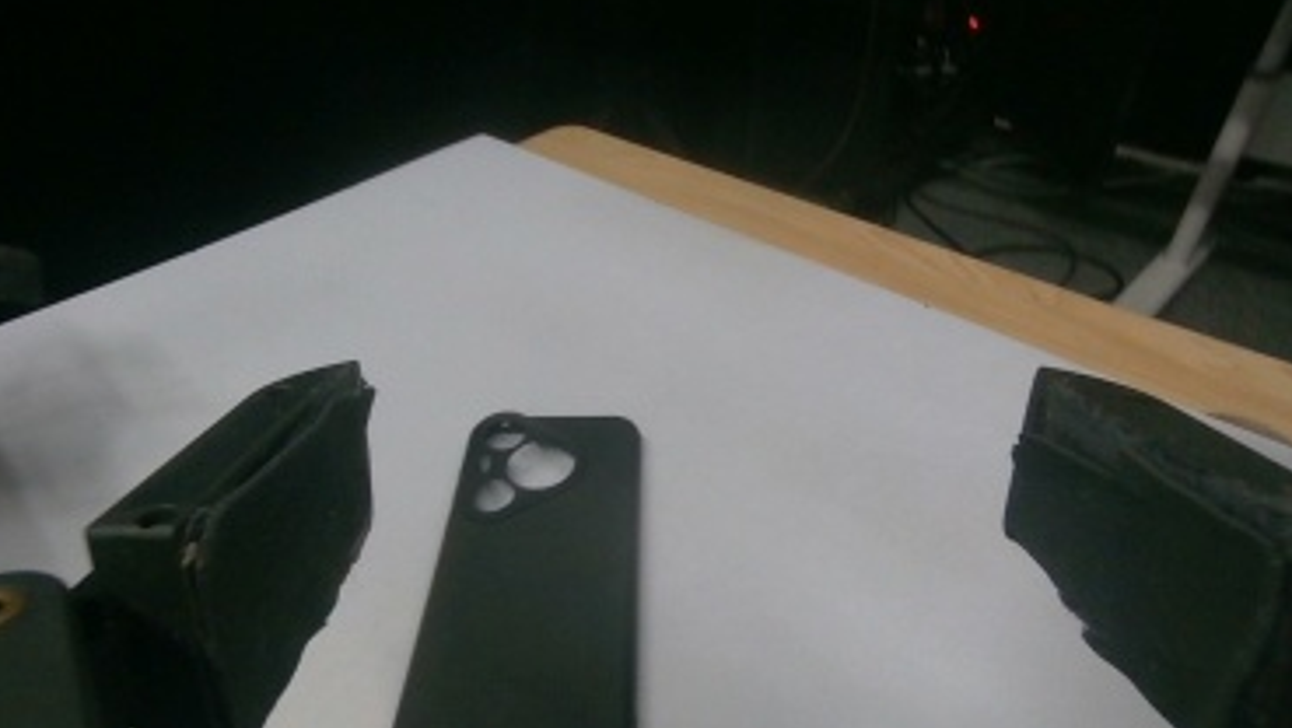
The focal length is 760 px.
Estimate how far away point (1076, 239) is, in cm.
164.4
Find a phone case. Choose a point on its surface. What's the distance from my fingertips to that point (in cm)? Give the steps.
Where the fingertips would meet: at (671, 406), depth ≈ 11.2 cm
Phone case: at (523, 593), depth ≈ 27.8 cm
Ahead = object depth - fingertip depth = 27.8 - 11.2 = 16.6 cm
Right of the fingertips ≈ -4.1 cm
Down from the fingertips ≈ 7.8 cm
Total distance = √(ahead² + right² + down²) = √(16.6² + (-4.1)² + 7.8²) = 18.8 cm
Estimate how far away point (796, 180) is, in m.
1.631
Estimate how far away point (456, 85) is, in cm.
139.5
